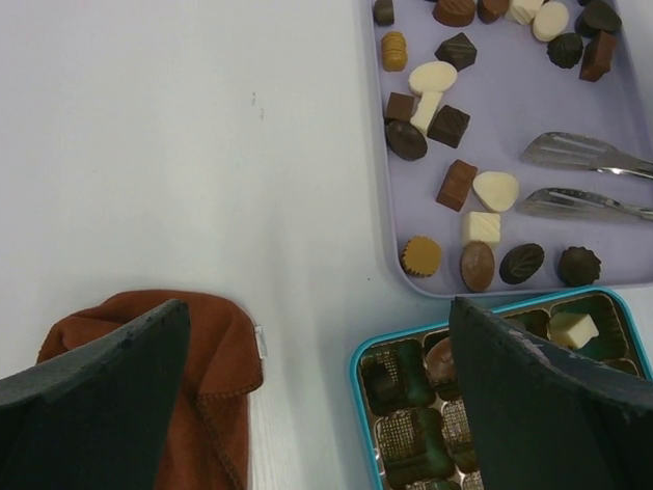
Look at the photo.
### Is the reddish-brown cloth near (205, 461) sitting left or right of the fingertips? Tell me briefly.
Confirmed: left.

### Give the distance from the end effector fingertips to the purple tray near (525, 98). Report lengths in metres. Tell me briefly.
Approximately 0.323 m.

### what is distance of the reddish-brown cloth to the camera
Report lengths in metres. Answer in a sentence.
I'd say 0.289 m.

